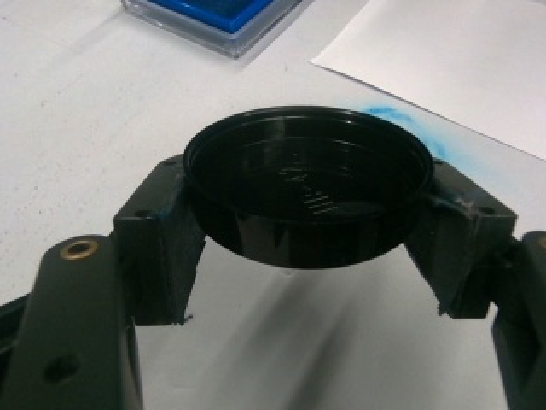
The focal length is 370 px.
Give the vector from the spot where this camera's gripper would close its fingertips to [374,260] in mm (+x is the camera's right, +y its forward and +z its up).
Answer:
(29, 26, -25)

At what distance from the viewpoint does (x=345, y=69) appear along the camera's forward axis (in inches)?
7.30

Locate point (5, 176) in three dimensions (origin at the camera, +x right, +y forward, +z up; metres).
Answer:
(-0.117, 0.164, 0.012)

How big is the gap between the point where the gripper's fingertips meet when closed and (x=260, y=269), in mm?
40

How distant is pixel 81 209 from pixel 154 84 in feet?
0.245

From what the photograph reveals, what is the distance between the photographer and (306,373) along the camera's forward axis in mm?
116

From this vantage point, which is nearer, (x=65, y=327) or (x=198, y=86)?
(x=65, y=327)

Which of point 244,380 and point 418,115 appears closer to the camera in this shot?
point 244,380

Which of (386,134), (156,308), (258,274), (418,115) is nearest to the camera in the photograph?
(156,308)

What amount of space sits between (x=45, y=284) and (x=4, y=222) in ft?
0.372

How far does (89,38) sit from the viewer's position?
0.697 ft

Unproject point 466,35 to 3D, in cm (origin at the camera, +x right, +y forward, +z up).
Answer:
(10.3, 19.3, 9.0)

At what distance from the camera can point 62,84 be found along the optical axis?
193 mm

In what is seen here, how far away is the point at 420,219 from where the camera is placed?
0.089 metres

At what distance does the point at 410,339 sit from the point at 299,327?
0.118ft

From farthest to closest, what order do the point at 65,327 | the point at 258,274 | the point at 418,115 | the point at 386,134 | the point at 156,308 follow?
1. the point at 418,115
2. the point at 258,274
3. the point at 386,134
4. the point at 156,308
5. the point at 65,327

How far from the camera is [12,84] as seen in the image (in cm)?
19.6

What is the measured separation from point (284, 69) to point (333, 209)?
11.5 centimetres

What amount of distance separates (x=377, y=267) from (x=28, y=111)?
18.0 cm

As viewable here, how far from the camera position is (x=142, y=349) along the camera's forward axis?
12.3cm

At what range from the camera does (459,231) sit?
7.6 centimetres

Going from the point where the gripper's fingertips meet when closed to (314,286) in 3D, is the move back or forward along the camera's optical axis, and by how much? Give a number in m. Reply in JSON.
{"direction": "forward", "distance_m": 0.022}

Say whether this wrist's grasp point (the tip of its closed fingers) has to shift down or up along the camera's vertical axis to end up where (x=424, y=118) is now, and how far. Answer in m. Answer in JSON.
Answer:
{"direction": "up", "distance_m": 0.035}

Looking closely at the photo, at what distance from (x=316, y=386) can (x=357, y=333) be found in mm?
21

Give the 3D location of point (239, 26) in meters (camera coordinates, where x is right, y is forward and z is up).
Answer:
(-0.017, 0.186, 0.090)

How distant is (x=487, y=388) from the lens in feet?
0.360

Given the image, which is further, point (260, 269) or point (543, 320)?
point (260, 269)
